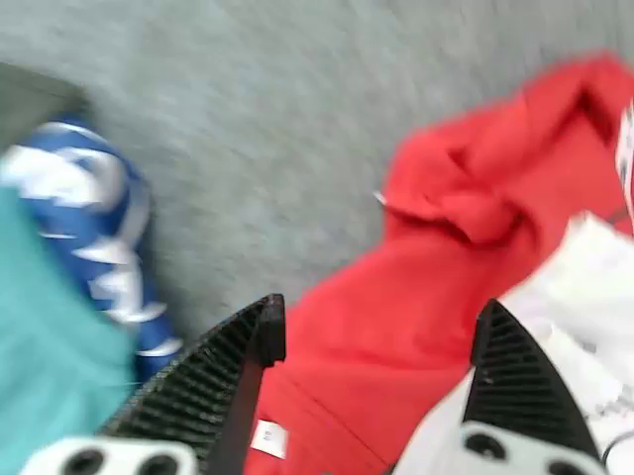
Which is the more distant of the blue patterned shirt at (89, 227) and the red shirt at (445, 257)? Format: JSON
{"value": "red shirt"}
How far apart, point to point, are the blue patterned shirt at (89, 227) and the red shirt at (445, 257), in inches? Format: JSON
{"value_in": 7.0}
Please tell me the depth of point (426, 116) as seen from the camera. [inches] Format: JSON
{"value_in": 10.0}
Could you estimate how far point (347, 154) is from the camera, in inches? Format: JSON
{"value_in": 9.7}
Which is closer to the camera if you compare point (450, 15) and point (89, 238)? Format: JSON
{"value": "point (89, 238)"}
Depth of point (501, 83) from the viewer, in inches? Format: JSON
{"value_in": 10.3}
